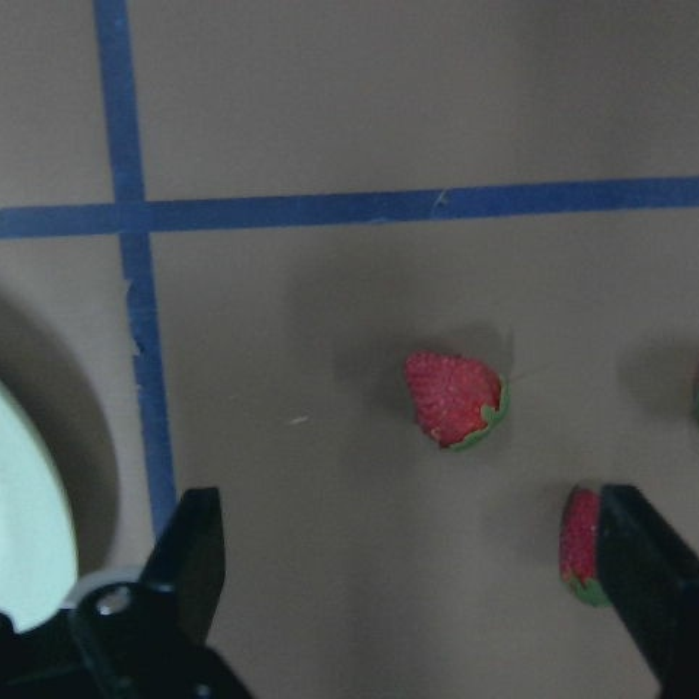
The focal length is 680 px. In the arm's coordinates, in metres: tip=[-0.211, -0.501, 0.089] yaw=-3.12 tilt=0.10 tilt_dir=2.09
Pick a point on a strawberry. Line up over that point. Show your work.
Strawberry: at (459, 393)
Where the gripper would land: (386, 390)
Offset right in the image ≈ 0.022 m
Offset up in the image ≈ 0.007 m
Image right, in the arm's axes = (cos(yaw), sin(yaw)) = (cos(-3.12), sin(-3.12)) = (-1.000, -0.022)
Image up, in the arm's axes = (-sin(yaw), cos(yaw)) = (0.022, -1.000)
Move = offset right · image right + offset up · image up = 0.022 · (-1.000, -0.022) + 0.007 · (0.022, -1.000) = (-0.022, -0.007) m
New position = tip + move = (-0.211, -0.501) + (-0.022, -0.007) = (-0.233, -0.508) m
Distance to move = √((-0.022)² + (-0.007)²) = 0.023 m
Lined up already (within 0.02 m)? 0.023 ≥ 0.02, so no
